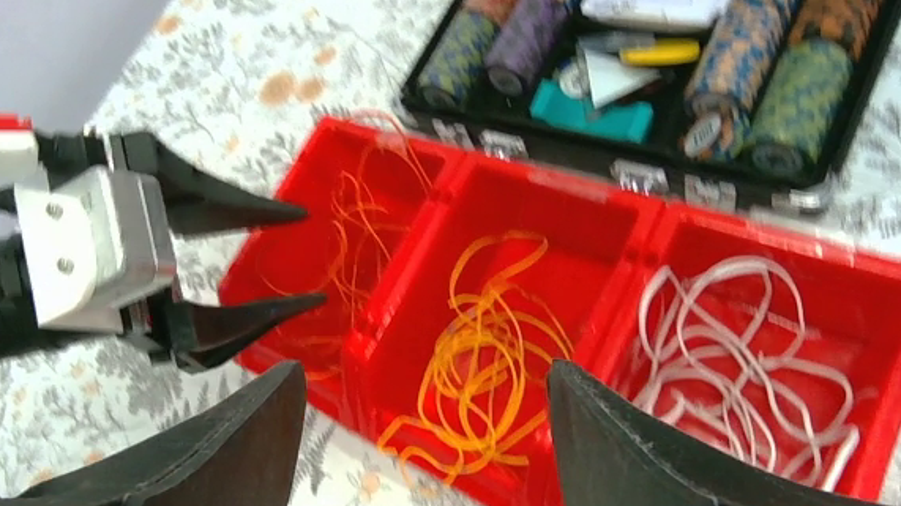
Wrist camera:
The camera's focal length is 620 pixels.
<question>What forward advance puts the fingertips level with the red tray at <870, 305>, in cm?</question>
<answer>About 9.7 centimeters along the axis.</answer>
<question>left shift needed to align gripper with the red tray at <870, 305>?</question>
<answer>No.</answer>
